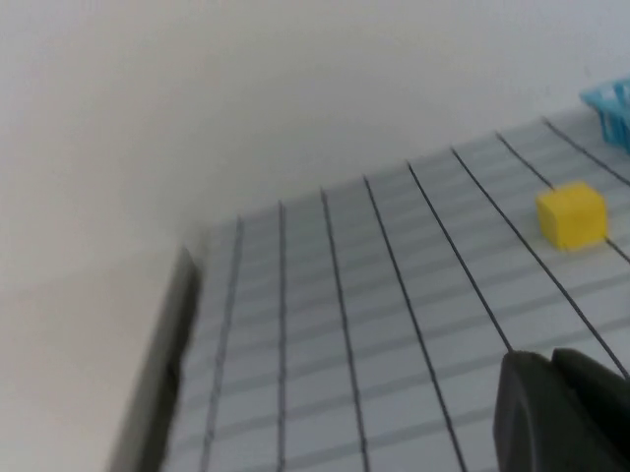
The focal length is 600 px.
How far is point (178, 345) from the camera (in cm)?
63.9
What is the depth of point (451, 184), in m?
0.632
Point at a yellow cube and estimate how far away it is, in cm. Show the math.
Location: (572, 210)
Edges: (540, 226), (604, 206)
Apparent span = √((604 − 540)² + (226 − 206)²) = 67 px
Physical span ≈ 5.1 cm
Depth = focal length × physical span ÷ apparent span = 600 × 5.1 ÷ 67 = 45.7 cm
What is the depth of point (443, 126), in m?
0.678
